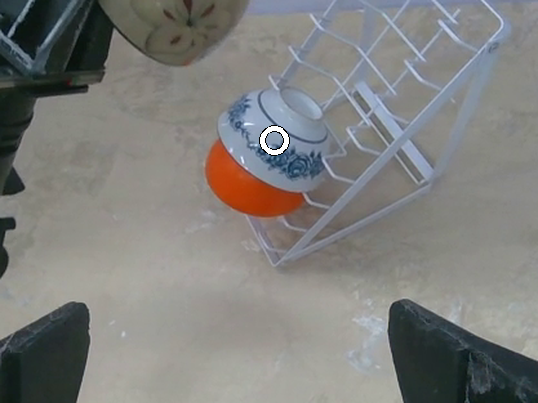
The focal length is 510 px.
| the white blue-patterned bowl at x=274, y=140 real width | 11 cm. |
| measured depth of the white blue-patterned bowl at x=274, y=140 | 45 cm. |
